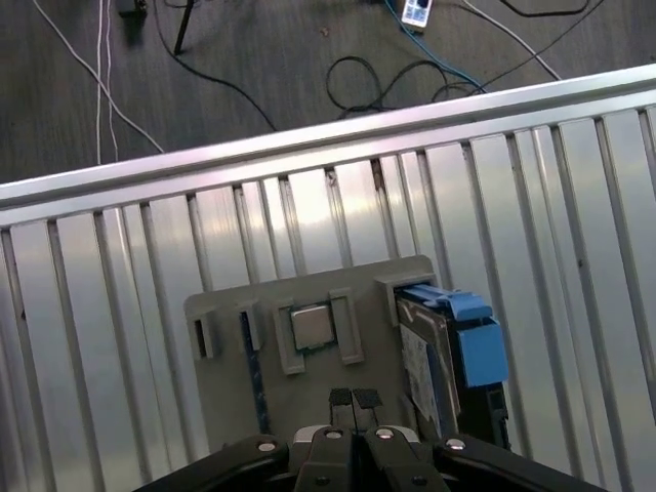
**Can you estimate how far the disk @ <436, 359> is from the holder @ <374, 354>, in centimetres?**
They're about 12.3 centimetres apart.

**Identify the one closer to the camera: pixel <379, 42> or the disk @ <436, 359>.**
The disk @ <436, 359> is the nearer one.

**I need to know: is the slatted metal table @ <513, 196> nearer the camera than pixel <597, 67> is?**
yes

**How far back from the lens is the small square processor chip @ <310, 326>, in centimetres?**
I'd say 32.5 centimetres.

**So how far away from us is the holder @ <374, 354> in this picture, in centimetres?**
Approximately 33.3 centimetres.

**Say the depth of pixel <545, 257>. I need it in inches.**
13.7 inches.

